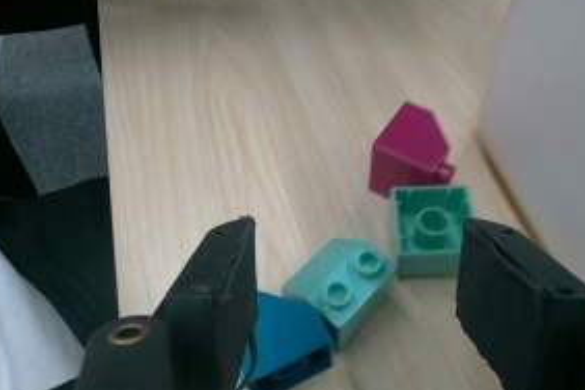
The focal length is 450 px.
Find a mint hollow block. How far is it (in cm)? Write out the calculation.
Position in the image: (343, 281)
Endpoints: (320, 309), (379, 251)
Apparent size = √((379 − 320)² + (309 − 251)²) = 83 px
True size ≈ 2.9 cm
Distance = focal length × true size ÷ apparent size = 450 × 2.9 ÷ 83 = 15.7 cm
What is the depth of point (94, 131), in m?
1.105
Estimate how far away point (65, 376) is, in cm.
20.4
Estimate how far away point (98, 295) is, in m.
0.259
